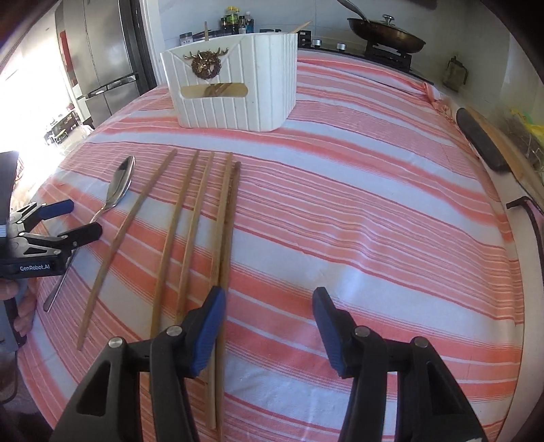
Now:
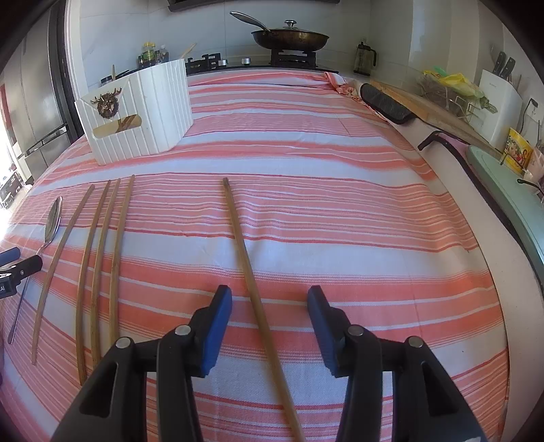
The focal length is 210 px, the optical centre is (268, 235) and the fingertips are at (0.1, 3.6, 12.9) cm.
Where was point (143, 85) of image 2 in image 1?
[257, 52]
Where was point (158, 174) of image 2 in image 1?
[263, 160]
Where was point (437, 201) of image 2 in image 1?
[509, 269]
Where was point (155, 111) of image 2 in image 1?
[266, 85]
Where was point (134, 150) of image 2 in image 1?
[230, 121]
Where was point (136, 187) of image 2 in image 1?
[235, 170]
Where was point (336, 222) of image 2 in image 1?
[437, 272]
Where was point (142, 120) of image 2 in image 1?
[249, 91]
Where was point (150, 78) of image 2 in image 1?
[267, 46]
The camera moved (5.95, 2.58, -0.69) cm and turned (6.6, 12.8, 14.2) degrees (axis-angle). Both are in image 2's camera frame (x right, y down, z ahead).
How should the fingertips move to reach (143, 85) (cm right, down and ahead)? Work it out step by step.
Same point in image 1: (257, 52)
Lens distortion: too large to triangulate
Estimated depth ≈ 16.6 cm
Right of the camera ≈ -14.7 cm
Down from the camera ≈ -17.7 cm
From the fingertips = (right, down, depth) - fingertips = (-14.7, -17.7, 16.6) - (0.1, 3.6, 12.9) = (-14.8, -21.3, 3.7) cm
Between the fingers? no
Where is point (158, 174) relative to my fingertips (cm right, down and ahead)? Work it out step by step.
Same point in image 1: (263, 160)
Lens distortion: too large to triangulate
Estimated depth ≈ 20.8 cm
Right of the camera ≈ -12.5 cm
Down from the camera ≈ -6.9 cm
From the fingertips = (right, down, depth) - fingertips = (-12.5, -6.9, 20.8) - (0.1, 3.6, 12.9) = (-12.6, -10.5, 7.9) cm
Between the fingers? no
